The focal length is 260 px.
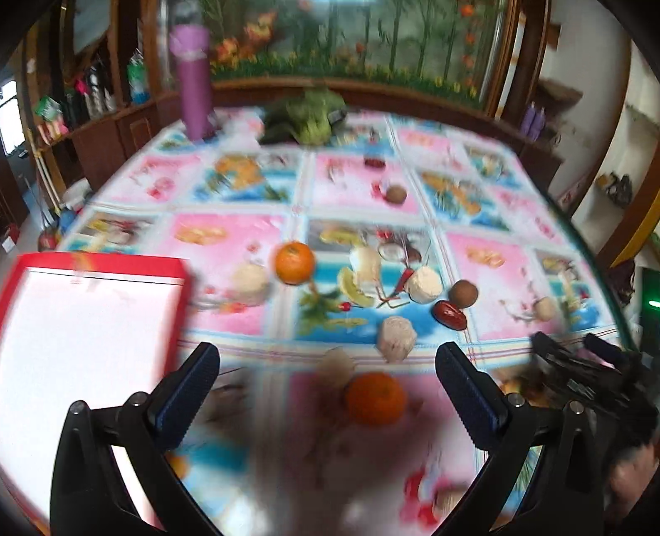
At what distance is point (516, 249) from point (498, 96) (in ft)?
4.30

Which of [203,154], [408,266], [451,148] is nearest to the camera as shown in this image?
[408,266]

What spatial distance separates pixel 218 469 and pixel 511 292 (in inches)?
11.12

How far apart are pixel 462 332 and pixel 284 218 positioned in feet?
0.62

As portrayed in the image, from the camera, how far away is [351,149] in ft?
1.19

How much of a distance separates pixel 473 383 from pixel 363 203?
0.732ft

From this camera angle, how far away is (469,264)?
0.23 meters

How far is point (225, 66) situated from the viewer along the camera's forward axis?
0.85 m

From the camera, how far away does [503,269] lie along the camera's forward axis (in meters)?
0.23

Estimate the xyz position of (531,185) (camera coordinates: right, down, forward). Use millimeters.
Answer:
(437, -180, 405)

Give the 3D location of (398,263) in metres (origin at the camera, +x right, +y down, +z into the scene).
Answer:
(0.059, -0.004, 0.216)

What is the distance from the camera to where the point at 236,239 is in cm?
21.7

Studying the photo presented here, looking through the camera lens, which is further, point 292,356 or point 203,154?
point 203,154

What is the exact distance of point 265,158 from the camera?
1.052 ft

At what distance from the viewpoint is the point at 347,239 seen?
22.9 cm

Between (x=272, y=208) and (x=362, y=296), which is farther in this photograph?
(x=272, y=208)

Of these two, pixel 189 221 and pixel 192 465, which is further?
pixel 189 221

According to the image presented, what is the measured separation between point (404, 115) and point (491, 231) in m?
1.06

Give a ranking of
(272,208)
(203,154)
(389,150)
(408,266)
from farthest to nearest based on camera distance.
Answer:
(389,150), (203,154), (272,208), (408,266)

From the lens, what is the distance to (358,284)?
199 mm

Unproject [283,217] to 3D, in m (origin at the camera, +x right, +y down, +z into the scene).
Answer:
(-0.044, -0.049, 0.240)

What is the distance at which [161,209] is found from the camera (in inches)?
9.44

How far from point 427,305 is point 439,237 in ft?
0.29
